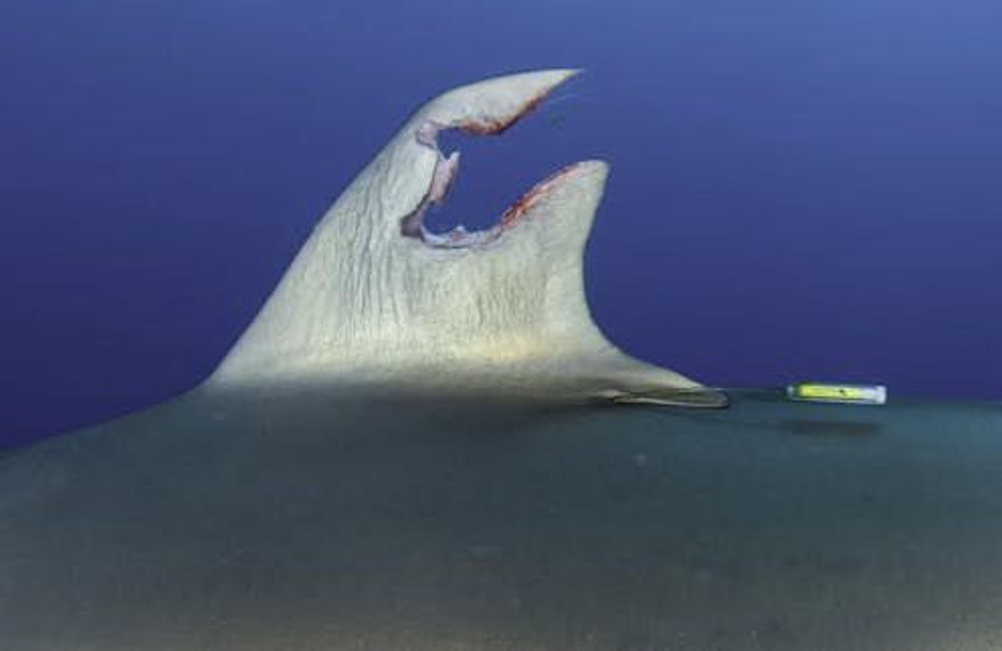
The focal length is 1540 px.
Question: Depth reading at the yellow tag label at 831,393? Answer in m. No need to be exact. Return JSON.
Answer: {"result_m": 1.3}

